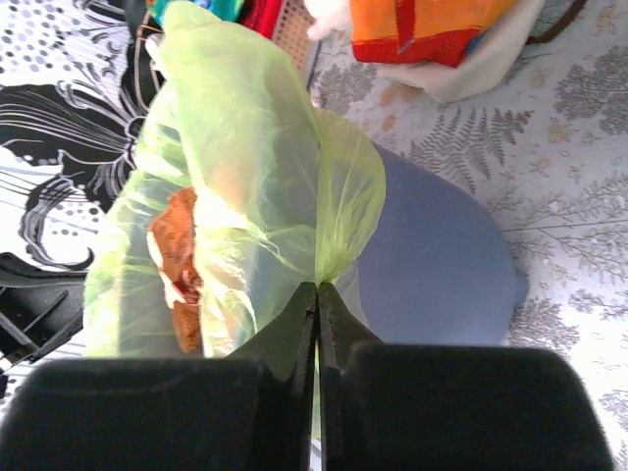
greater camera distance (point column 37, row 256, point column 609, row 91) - point column 37, row 256
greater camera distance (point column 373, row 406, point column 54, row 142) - point column 54, row 142
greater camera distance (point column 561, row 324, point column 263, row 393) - point column 561, row 324
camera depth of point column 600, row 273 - 11 inches
